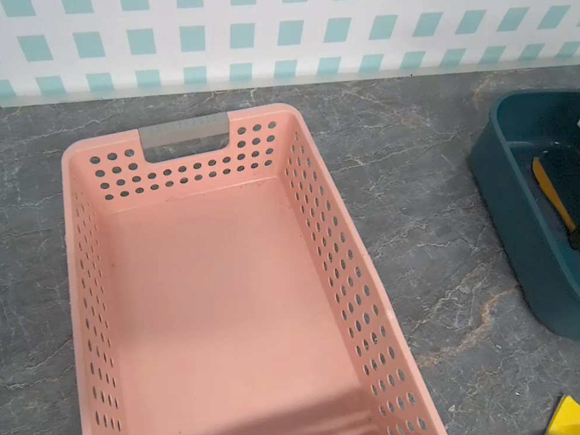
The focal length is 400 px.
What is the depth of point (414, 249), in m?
0.398
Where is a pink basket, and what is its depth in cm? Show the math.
Pixel: (78, 271)
Endpoints: (77, 383), (378, 276)
Apparent size = sqrt((378 - 77)**2 + (383 - 276)**2) = 319 px
Real size ~ 21.3 cm
Distance from the camera = focal length * real size / apparent size = 400 * 21.3 / 319 = 26.7 cm
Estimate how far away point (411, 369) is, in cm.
25.8
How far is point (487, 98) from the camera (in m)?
0.503
